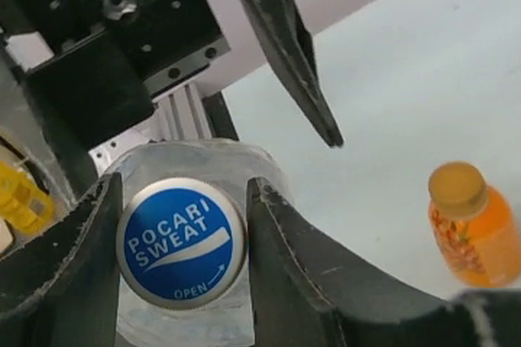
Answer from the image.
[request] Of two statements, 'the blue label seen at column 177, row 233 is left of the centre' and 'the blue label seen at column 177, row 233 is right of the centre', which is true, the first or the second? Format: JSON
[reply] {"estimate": "the first"}
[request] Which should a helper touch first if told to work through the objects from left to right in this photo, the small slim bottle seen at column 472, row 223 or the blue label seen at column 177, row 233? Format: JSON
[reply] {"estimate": "the blue label"}
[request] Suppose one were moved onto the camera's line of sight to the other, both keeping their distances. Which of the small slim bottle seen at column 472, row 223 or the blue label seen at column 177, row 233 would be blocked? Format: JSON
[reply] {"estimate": "the small slim bottle"}
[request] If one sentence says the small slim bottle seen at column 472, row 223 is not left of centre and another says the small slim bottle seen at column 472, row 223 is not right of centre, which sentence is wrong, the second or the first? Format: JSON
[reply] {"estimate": "the second"}
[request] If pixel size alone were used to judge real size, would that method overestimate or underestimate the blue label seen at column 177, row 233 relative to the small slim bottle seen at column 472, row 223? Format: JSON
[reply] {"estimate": "overestimate"}
